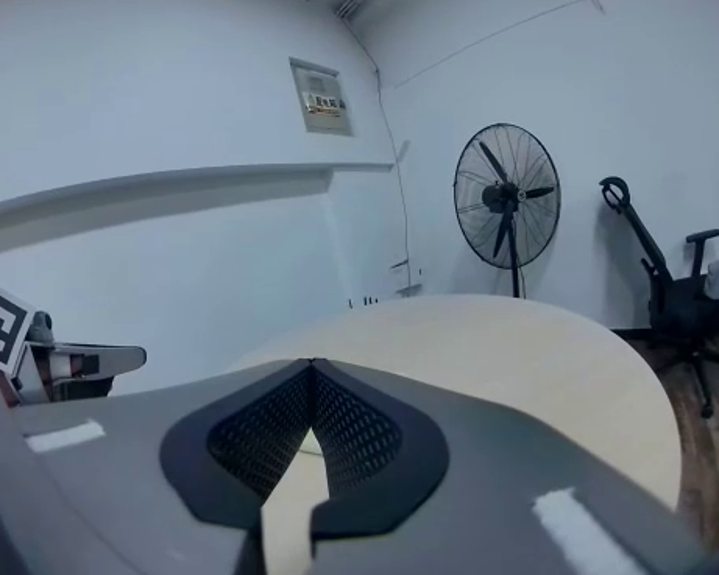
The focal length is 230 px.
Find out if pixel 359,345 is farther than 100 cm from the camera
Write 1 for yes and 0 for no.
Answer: 0
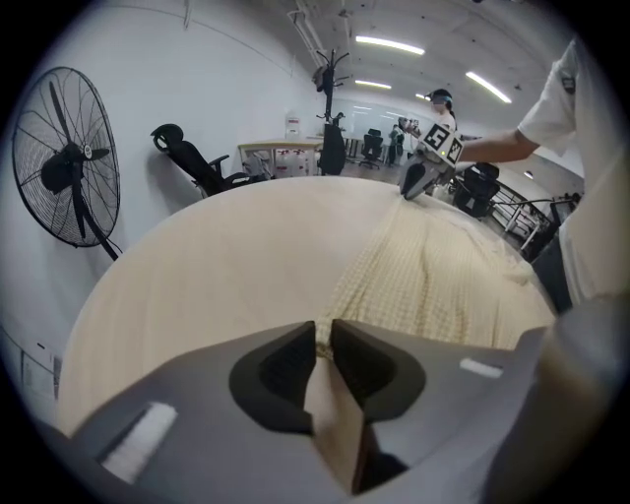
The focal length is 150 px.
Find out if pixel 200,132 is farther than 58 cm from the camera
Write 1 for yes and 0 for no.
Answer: 1
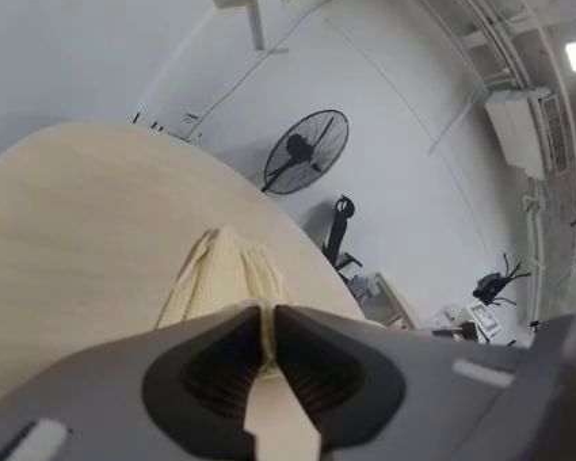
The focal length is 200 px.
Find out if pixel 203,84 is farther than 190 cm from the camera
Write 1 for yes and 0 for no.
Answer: 0
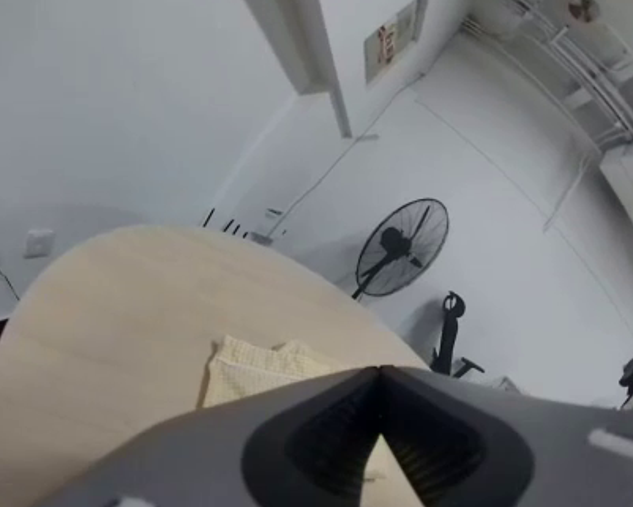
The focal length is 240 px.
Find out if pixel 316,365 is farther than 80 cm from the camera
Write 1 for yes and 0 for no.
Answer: 0
